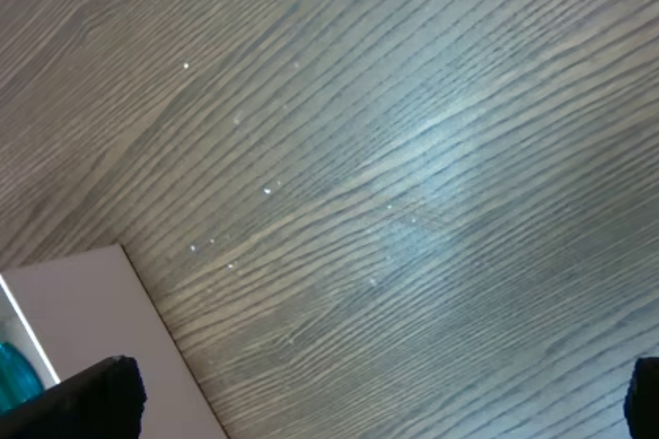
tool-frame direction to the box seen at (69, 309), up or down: down
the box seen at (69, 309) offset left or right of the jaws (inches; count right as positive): -7.9
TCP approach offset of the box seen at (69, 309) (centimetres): 19.5
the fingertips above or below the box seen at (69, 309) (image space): below
